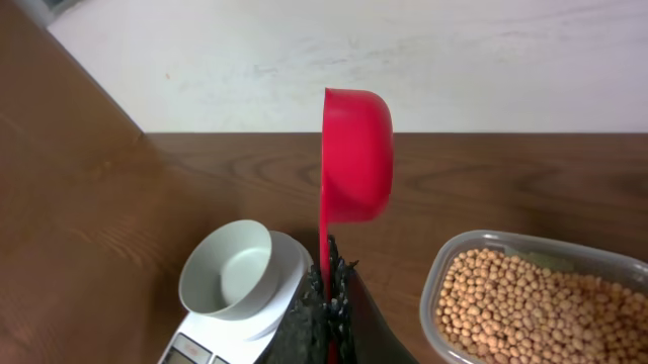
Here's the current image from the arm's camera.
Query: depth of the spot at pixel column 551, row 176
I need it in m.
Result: 0.382
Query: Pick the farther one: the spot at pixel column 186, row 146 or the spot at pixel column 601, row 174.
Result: spot at pixel column 186, row 146
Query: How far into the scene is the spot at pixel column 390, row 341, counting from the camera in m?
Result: 0.060
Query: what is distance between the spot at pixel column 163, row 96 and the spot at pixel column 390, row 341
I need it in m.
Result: 0.884
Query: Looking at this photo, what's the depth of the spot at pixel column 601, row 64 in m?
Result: 0.346
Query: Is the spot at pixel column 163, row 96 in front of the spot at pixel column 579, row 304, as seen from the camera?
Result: No.
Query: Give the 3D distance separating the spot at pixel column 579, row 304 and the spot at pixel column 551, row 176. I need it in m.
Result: 0.186
